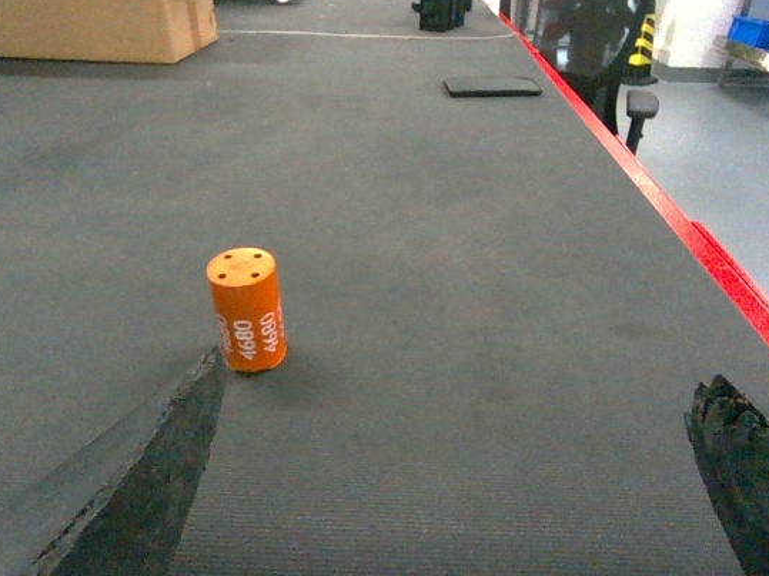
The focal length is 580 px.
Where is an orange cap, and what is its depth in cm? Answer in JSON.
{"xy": [247, 310], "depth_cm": 37.3}
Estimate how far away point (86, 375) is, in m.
0.40
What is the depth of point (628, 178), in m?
0.73
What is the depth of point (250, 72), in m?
1.13
